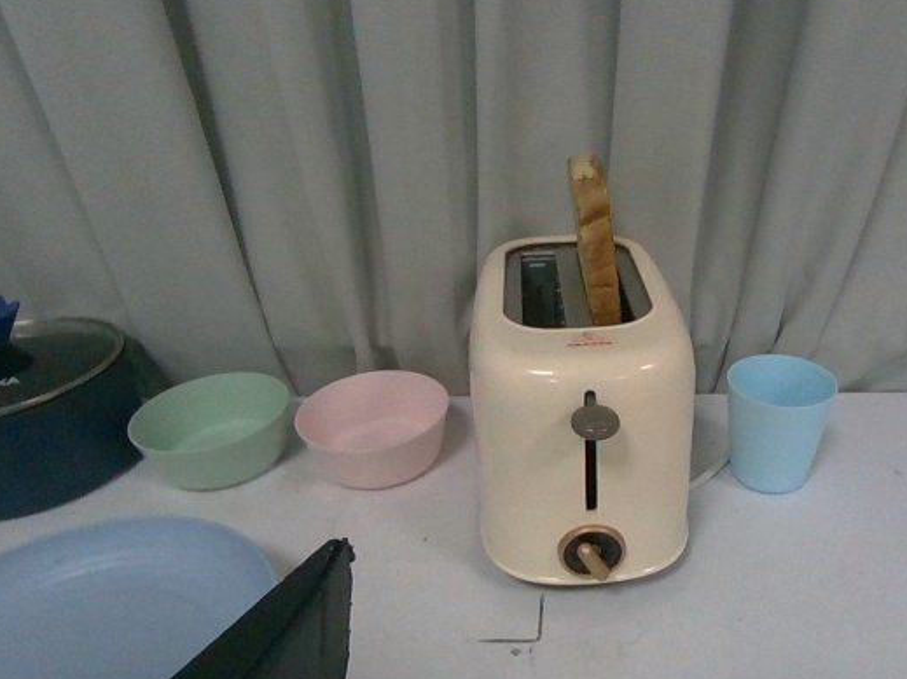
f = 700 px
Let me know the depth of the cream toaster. About 35.5 cm.
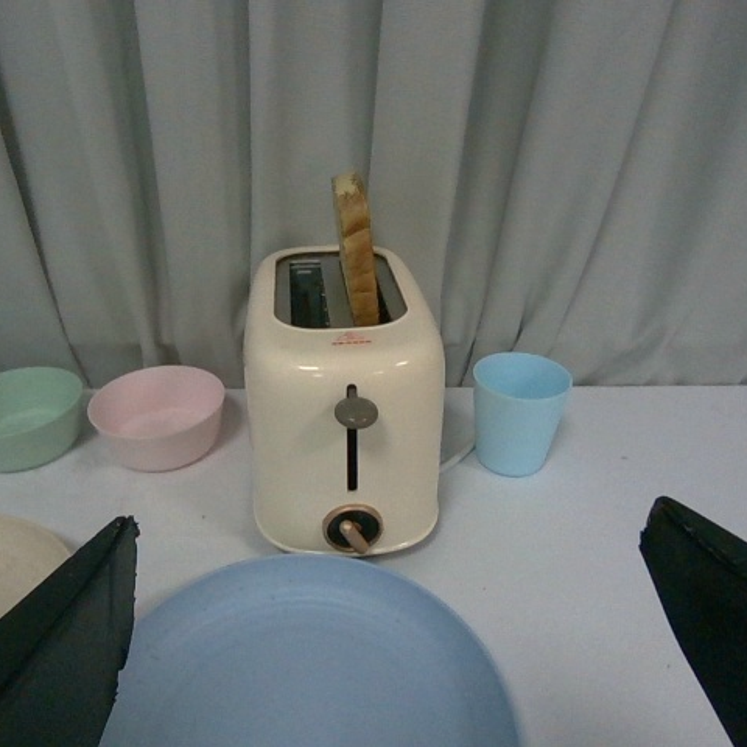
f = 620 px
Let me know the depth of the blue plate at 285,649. About 36.6 cm.
